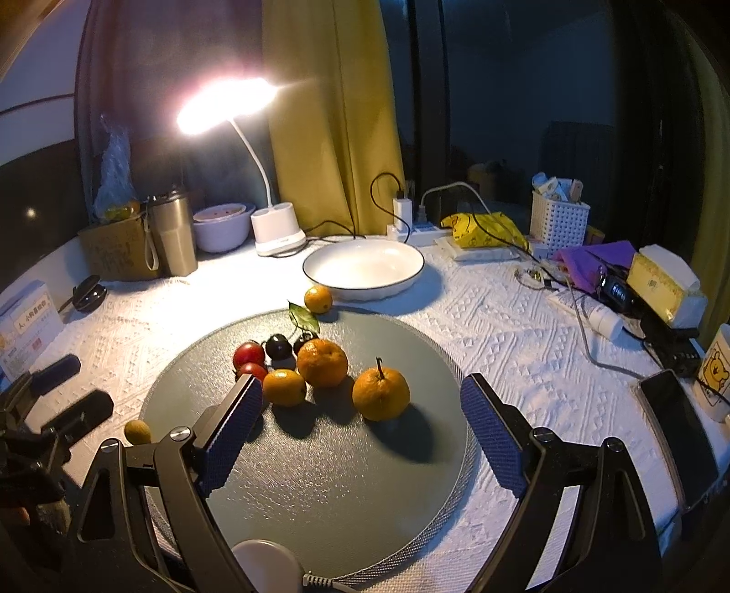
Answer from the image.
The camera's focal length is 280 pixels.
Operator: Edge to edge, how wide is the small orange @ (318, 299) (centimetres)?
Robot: I'd say 3 cm.
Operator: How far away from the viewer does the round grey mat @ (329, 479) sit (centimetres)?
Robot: 17 cm.
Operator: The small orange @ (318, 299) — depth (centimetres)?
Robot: Its depth is about 33 cm.
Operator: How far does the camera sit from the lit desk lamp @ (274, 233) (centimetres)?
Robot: 54 cm or so.
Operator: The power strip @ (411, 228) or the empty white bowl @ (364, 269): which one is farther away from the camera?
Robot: the power strip
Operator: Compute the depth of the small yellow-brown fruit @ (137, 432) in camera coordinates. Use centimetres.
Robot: It's about 16 cm away.
